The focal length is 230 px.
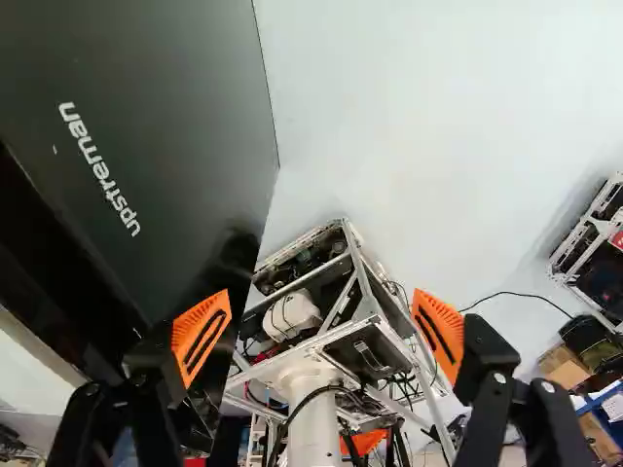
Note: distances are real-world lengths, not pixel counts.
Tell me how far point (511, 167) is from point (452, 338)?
43.58 inches

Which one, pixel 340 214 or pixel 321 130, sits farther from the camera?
pixel 340 214

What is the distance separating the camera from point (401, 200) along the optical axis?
97.0cm

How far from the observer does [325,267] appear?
0.754 m

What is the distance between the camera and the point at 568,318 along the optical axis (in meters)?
1.495

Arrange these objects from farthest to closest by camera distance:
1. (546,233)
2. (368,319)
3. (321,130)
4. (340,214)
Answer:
(546,233)
(340,214)
(321,130)
(368,319)

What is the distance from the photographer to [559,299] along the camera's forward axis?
1.437 m

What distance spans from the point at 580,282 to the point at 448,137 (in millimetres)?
995

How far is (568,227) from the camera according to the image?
110.9cm

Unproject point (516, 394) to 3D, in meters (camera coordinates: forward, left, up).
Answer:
(0.101, -0.087, -0.068)

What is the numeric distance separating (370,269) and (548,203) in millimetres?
945

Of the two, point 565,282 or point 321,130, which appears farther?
point 565,282

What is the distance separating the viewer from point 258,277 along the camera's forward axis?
1.047m

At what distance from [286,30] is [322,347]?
2.808ft

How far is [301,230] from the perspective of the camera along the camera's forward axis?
1.014 metres

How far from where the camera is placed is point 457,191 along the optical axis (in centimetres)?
96.3

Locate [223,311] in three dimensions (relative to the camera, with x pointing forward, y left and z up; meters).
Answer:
(0.177, 0.074, -0.052)

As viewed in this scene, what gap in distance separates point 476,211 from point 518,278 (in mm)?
610

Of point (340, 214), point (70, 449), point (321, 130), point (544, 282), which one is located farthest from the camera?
point (544, 282)

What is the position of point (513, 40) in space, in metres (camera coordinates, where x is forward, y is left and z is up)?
(0.678, -0.586, 0.618)

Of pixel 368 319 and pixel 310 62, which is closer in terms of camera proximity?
pixel 368 319

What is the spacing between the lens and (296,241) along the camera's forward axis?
0.994 meters

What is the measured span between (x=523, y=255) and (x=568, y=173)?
0.434 metres
